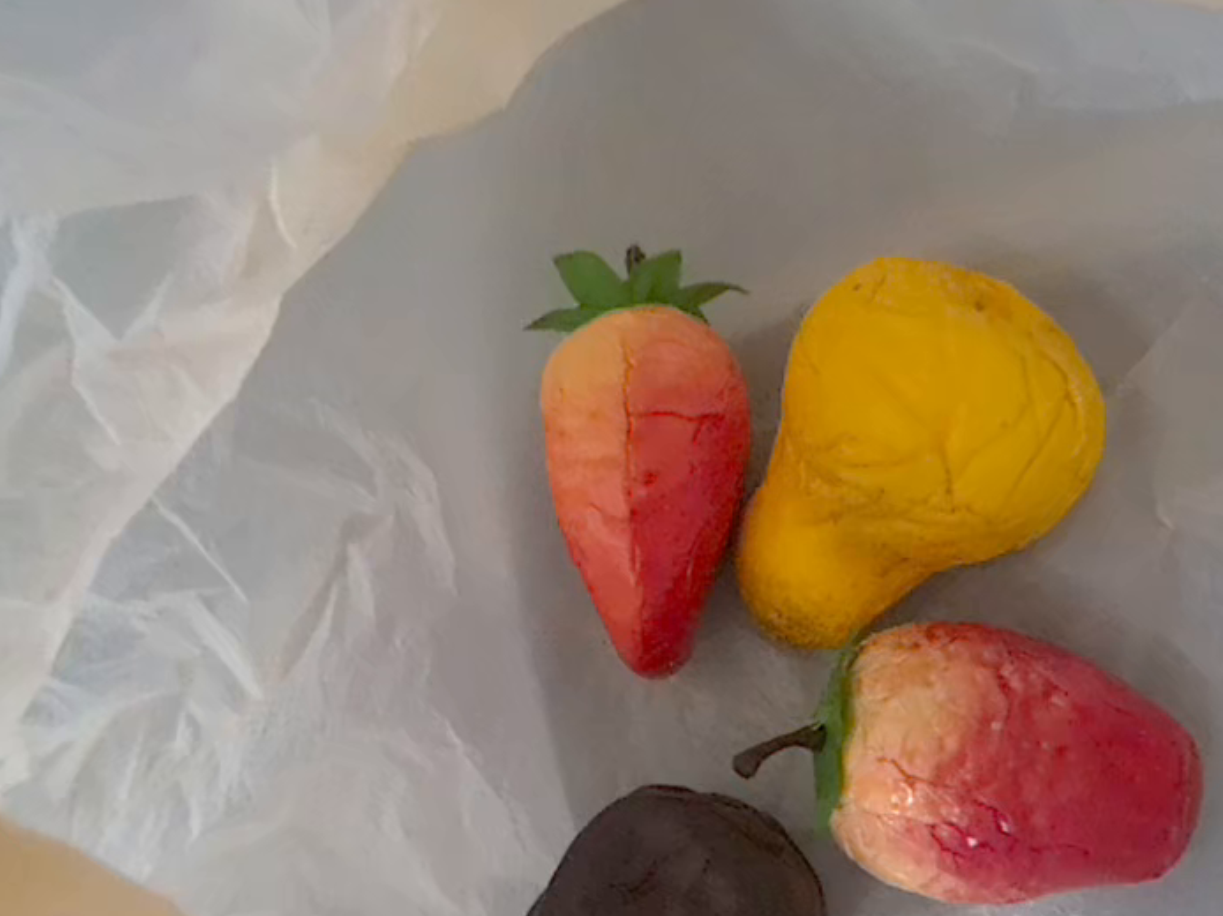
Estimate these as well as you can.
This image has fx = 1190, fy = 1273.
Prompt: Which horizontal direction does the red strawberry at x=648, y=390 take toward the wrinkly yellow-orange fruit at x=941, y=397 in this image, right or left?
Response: Right

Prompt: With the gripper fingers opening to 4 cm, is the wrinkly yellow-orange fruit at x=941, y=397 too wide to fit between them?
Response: Yes

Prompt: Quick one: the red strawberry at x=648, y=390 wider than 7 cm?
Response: No

